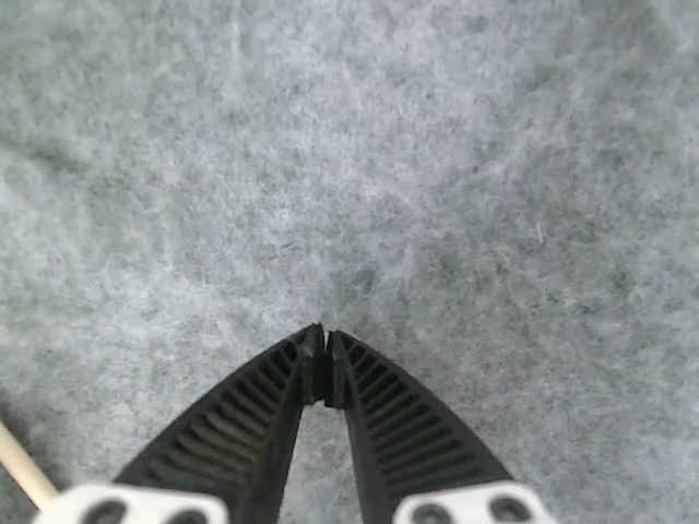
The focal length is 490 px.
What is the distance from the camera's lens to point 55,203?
12.7cm

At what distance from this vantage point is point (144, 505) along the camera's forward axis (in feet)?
0.23

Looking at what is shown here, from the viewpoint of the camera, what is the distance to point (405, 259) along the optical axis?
0.430ft

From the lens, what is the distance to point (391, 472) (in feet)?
0.27

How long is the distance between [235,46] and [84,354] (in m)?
0.09

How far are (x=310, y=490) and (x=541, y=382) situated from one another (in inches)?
2.71

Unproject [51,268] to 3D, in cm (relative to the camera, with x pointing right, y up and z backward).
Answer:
(-8.0, -0.1, -12.8)

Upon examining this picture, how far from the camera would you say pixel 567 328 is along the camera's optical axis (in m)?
0.13

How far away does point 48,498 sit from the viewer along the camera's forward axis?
127 mm

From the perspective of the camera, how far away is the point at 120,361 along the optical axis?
131 millimetres

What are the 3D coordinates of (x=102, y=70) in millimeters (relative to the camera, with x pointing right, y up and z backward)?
(-66, 49, -126)

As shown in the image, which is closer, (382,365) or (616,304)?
(382,365)

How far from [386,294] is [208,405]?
0.06 m

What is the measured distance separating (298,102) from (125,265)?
0.204 feet

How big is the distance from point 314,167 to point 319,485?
3.36 inches

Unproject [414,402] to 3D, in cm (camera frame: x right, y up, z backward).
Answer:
(1.1, -2.8, -9.9)

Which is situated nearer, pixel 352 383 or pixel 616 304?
pixel 352 383

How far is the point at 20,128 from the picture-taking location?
0.13m

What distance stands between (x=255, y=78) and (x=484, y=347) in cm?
9.3

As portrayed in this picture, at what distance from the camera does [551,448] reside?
5.34 inches
